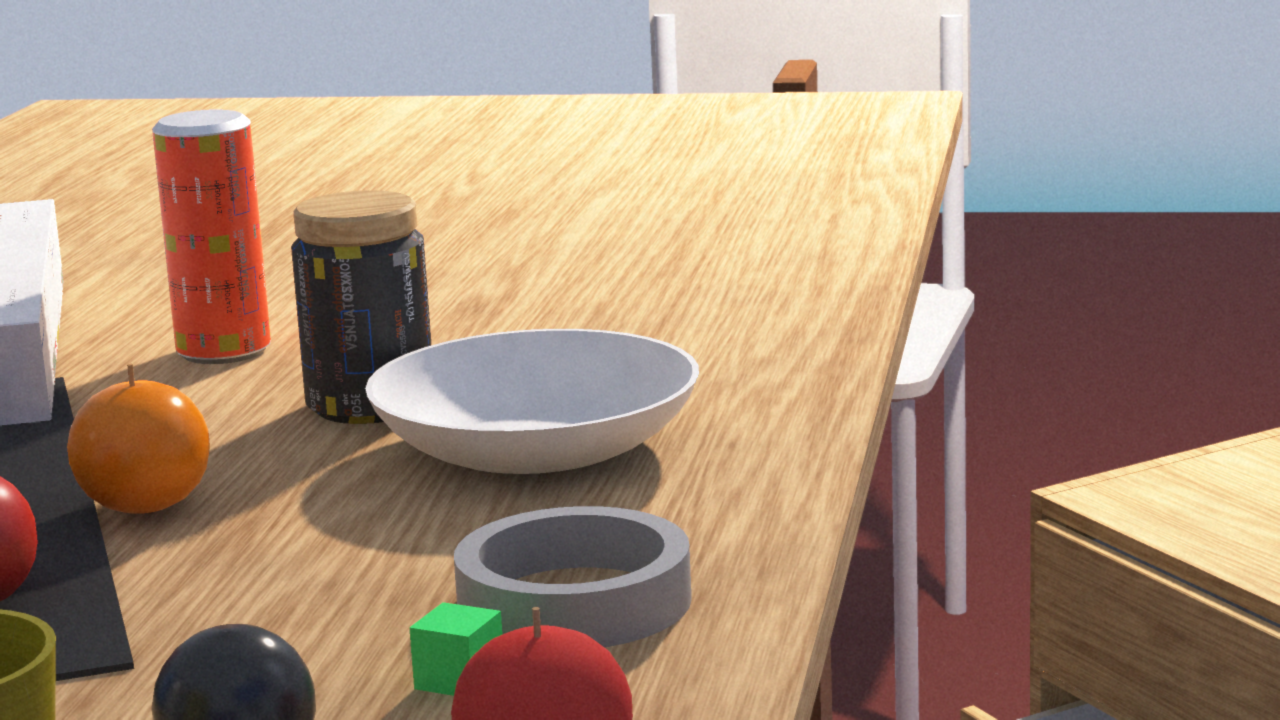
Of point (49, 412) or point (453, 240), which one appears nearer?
point (49, 412)

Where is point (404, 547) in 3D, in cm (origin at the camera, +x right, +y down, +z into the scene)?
(-10.3, 8.2, 106.0)

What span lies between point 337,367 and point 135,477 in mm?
161

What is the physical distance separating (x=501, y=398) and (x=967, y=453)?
2.766 metres

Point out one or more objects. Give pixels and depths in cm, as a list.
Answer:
- block (449,644): 90.6 cm
- can (212,235): 131.3 cm

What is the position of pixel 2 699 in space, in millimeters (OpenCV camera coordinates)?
(-191, 102, 724)

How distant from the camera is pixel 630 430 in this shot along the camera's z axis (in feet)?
3.648

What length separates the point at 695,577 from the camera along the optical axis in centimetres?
101.3

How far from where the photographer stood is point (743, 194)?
1668 mm

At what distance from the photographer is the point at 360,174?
1.784 m

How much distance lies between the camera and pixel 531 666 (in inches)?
31.68

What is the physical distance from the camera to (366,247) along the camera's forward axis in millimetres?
1198

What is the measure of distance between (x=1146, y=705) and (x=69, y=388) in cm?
81.8

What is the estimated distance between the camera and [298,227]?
1.209 metres

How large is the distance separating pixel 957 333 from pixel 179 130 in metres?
1.848

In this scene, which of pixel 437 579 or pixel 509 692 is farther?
pixel 437 579

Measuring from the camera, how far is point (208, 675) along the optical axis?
0.821 meters

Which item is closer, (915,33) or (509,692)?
(509,692)
